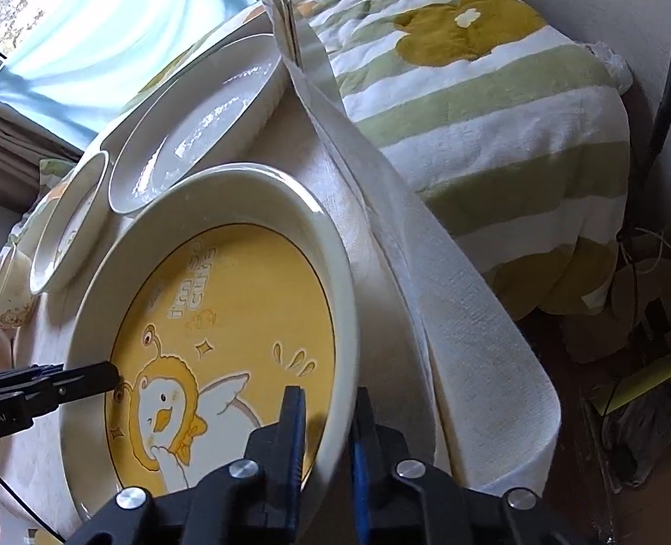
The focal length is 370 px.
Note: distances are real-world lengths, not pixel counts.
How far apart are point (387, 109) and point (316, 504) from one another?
1.570 feet

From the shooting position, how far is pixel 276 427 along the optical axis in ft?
0.312

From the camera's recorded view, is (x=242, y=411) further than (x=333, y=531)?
Yes

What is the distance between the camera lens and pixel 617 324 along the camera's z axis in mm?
496

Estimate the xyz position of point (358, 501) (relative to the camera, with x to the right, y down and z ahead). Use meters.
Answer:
(0.006, 0.052, 0.072)

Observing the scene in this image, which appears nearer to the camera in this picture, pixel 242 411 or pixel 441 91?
pixel 242 411

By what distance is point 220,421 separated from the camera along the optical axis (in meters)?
0.142

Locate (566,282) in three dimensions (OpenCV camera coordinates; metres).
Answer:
(0.347, 0.007, 0.471)

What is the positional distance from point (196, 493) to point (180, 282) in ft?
0.467

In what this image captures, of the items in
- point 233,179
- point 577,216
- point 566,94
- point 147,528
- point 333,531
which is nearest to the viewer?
point 147,528

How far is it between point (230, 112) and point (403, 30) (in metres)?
0.443

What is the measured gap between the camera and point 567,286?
18.73 inches

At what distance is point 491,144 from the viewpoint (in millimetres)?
381

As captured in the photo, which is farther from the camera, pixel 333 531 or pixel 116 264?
pixel 116 264

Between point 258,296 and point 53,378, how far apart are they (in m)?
0.123

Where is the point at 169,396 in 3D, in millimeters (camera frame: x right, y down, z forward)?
(-84, 61, 163)

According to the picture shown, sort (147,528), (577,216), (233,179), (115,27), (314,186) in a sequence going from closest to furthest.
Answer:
(147,528) → (233,179) → (314,186) → (577,216) → (115,27)

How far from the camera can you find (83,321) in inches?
7.42

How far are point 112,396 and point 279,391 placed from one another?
0.417ft

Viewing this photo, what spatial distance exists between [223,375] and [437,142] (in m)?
0.367

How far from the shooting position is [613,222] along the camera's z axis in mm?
395

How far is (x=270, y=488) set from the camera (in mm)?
72

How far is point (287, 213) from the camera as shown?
0.153 meters
